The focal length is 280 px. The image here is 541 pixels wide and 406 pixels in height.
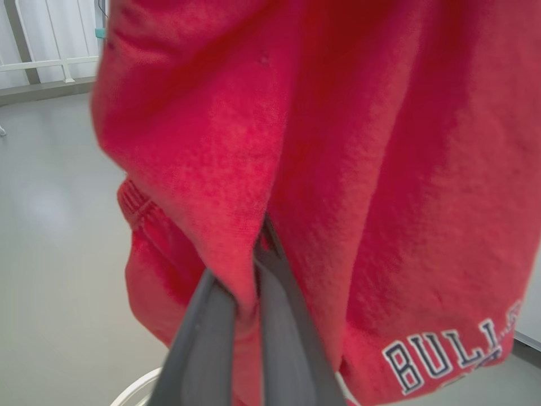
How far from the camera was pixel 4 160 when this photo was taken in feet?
3.919

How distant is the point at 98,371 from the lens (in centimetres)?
50.3

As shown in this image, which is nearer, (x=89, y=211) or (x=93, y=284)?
(x=93, y=284)

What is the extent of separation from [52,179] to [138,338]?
2.988 ft

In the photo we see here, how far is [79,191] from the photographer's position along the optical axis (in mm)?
1025

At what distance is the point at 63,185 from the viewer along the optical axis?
105.4 centimetres

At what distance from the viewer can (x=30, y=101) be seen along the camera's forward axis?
198.5cm

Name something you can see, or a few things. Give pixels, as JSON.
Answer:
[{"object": "red cloth", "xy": [342, 168]}]

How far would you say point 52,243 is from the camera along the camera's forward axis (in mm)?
783

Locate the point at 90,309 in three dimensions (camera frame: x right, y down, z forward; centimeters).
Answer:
(-42.5, 25.2, 61.6)

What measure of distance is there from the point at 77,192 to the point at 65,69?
1530 mm

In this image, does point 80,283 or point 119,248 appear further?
point 119,248

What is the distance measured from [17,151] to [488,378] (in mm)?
1957

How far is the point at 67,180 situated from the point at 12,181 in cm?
23.9

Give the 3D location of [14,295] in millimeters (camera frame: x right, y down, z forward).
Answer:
(-640, 234, 627)

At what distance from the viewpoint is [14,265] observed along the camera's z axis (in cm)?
70.1

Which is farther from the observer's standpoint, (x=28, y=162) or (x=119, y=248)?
(x=28, y=162)

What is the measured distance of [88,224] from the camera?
2.834 feet
